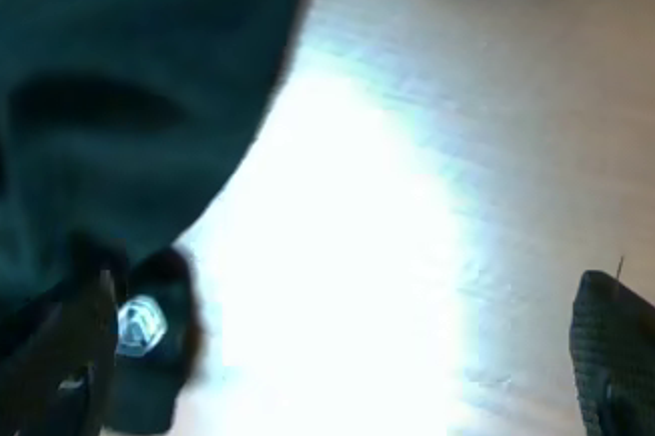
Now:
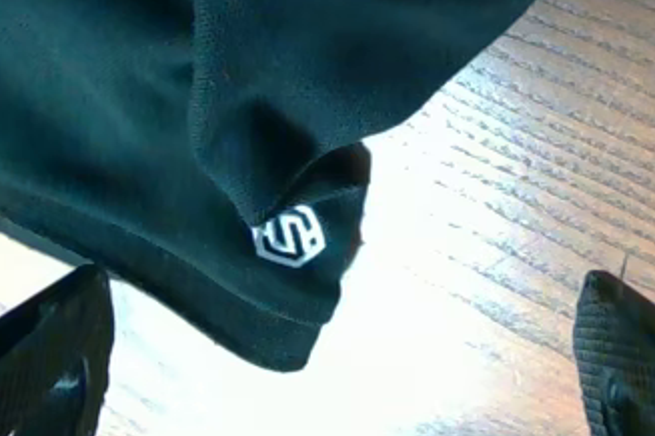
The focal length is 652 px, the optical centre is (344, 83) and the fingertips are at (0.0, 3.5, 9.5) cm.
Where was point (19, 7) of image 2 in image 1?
out of view
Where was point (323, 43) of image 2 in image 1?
[113, 182]
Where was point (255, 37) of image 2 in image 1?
[64, 184]
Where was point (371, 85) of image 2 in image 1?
[155, 206]
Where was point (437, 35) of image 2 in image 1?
[192, 163]
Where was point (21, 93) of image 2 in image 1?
out of view
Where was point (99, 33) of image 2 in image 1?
out of view
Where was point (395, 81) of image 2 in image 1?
[172, 200]
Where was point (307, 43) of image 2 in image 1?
[101, 184]
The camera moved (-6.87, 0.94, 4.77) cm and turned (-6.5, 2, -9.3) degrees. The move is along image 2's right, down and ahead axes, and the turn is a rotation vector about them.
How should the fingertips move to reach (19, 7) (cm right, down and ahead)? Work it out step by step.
Match in image 1: out of view, so can't triangulate
Estimated depth ≈ 15.5 cm
Right of the camera = (x - centre x) · depth / focal length = (19 - 344) · 15.5 / 652 = -7.7 cm
Down from the camera = (y - centre y) · depth / focal length = (7 - 83) · 15.5 / 652 = -1.8 cm
From the fingertips = (right, down, depth) - fingertips = (-7.7, -1.8, 15.5) - (0.0, 3.5, 9.5) = (-7.7, -5.3, 6.0) cm
If I closed now, would that point be between the fingertips? no
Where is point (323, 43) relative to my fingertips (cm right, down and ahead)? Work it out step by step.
Match in image 1: (113, 182)
Lens distortion: small
Without the rotation = (113, 182) rotated by (6.5, -2, 9.3) degrees = (82, 68)
Parallax in x = 82 - 323 = -241 px
Pixels from centre = 82 - 344 = -262 px
Depth = (focal length · move right - pixels from centre · move ahead) / parallax = (652 · (-6.87) - (-262) · 4.77) / (-241) = (-4479.24 - (-1249.74)) / (-241) = -3229.5 / (-241) = 13.4 cm
Right of the camera = (x - centre x) · depth / focal length = (323 - 344) · 13.4 / 652 = -0.4 cm
Down from the camera = (y - centre y) · depth / focal length = (43 - 83) · 13.4 / 652 = -0.8 cm
From the fingertips = (right, down, depth) - fingertips = (-0.4, -0.8, 13.4) - (0.0, 3.5, 9.5) = (-0.4, -4.3, 3.9) cm
If I closed now, would that point be between the fingertips? no
